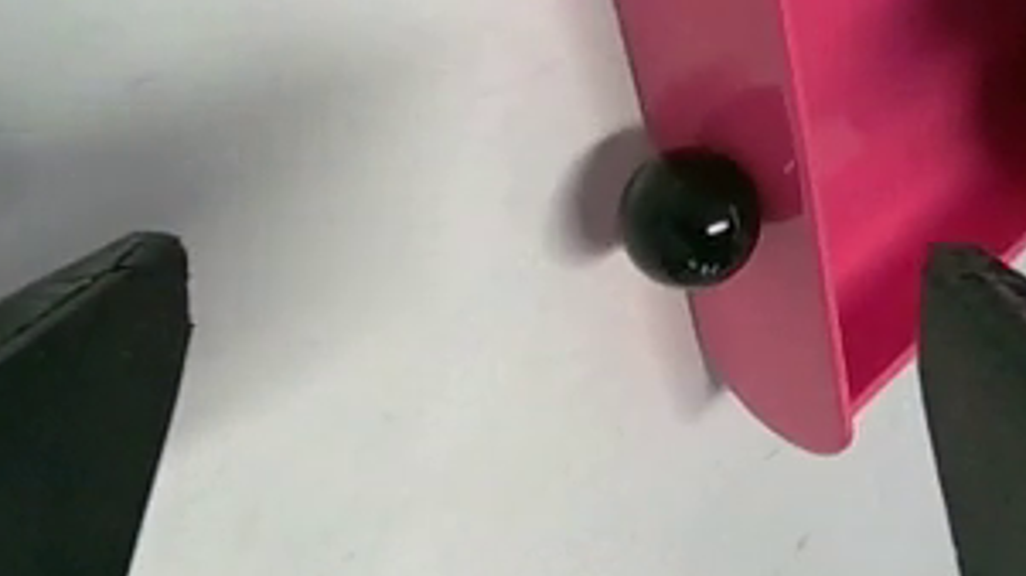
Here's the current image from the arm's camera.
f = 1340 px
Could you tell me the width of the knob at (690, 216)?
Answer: Approximately 3.0 centimeters
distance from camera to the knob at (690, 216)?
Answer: Approximately 27.8 centimeters
